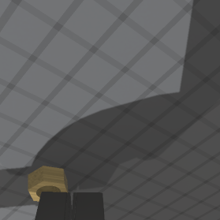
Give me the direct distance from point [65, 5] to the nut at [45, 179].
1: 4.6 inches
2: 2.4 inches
2: 2.4 inches
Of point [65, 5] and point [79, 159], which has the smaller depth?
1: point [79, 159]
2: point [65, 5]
2: point [65, 5]
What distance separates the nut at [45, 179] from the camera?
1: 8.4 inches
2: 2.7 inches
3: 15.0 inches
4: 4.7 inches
4: 4.7 inches
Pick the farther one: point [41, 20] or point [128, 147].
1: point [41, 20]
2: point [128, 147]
2: point [128, 147]
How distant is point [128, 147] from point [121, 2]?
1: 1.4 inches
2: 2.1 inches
2: 2.1 inches
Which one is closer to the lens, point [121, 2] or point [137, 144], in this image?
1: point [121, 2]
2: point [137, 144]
1: point [121, 2]
